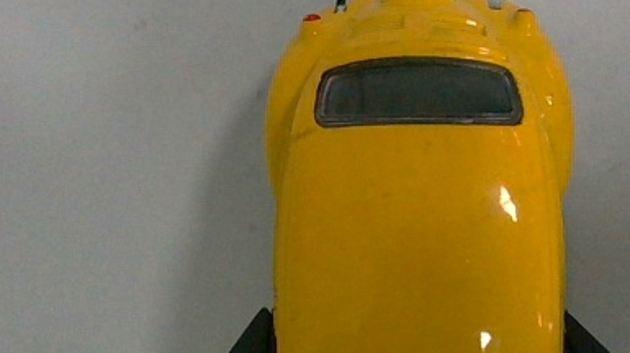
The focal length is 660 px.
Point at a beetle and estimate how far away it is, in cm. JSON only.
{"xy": [416, 254], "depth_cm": 7.6}
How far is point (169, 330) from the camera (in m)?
0.134
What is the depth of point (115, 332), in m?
0.137
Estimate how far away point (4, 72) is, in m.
0.142
